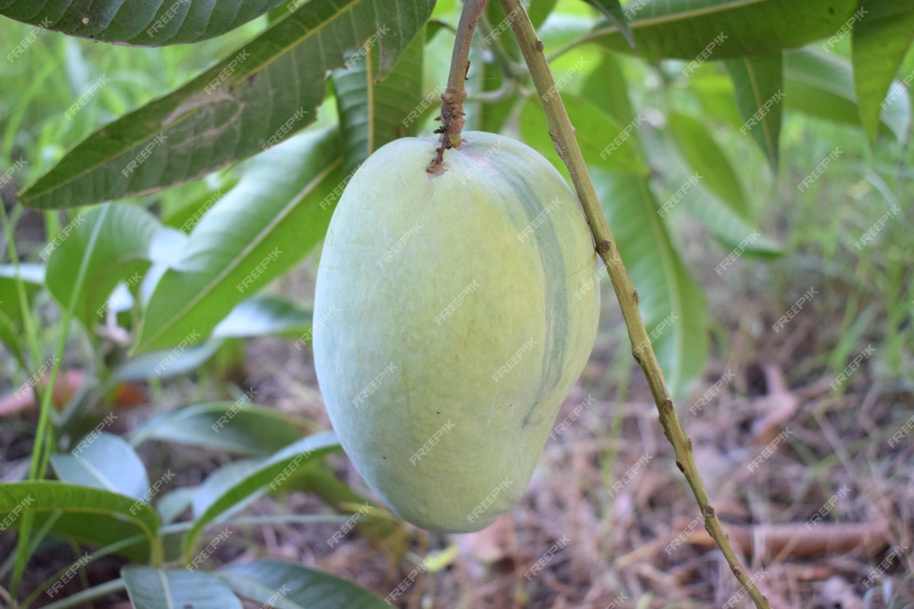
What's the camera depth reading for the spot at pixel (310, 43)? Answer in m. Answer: approximately 0.270 meters
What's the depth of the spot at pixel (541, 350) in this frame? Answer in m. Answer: approximately 0.243 meters
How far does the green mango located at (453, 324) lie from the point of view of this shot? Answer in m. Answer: approximately 0.233 meters
